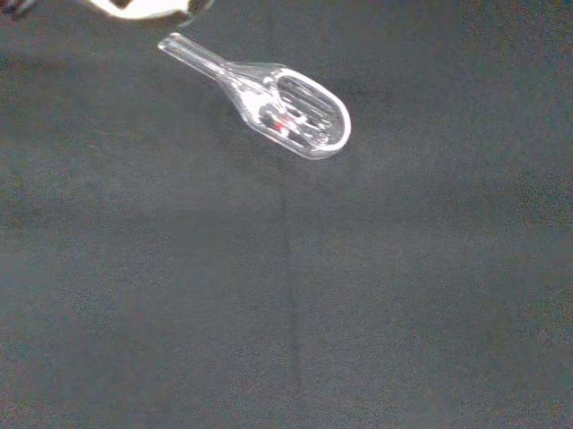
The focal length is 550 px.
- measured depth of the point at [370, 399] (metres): 0.245
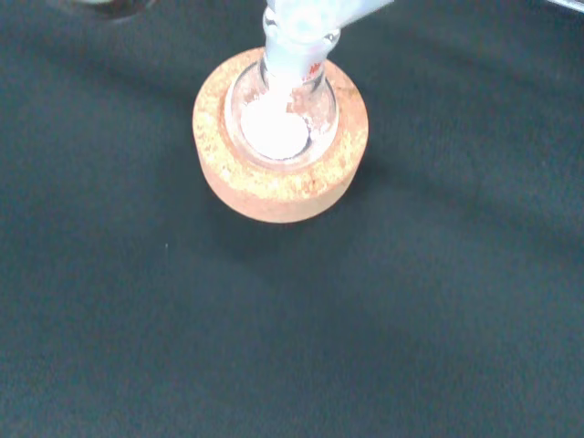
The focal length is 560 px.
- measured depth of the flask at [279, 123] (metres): 0.231
